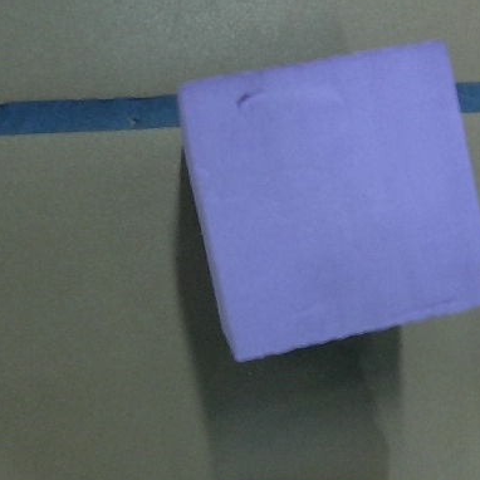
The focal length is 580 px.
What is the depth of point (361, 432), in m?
0.18
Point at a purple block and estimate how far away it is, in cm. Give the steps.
Pixel: (329, 165)
Endpoints: (308, 63), (364, 332)
Span in pixels = sqrt((364 - 308)^2 + (332 - 63)^2) = 275 px
Actual span ≈ 5.9 cm
Depth = focal length * actual span / span in pixels = 580 * 5.9 / 275 = 12.4 cm
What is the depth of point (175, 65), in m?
0.18
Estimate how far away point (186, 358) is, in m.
0.18
